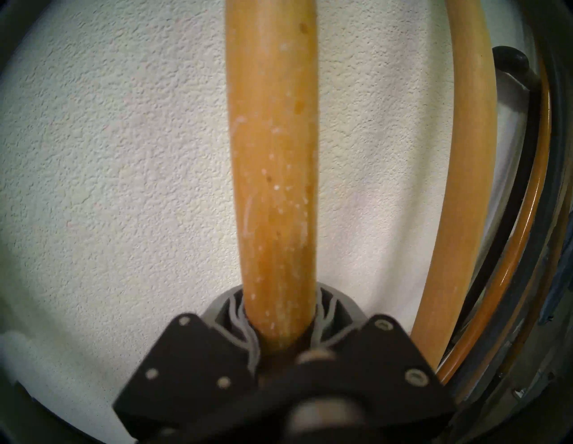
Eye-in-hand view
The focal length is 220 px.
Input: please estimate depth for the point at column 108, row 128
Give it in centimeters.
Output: 11.0 cm.
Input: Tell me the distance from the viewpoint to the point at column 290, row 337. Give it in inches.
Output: 3.2 in.
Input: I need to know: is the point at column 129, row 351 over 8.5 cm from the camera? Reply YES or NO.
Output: YES.
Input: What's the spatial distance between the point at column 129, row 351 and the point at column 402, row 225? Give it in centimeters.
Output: 33.7 cm.
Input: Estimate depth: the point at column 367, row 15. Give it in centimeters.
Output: 13.3 cm.
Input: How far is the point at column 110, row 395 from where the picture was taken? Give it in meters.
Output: 0.207 m.
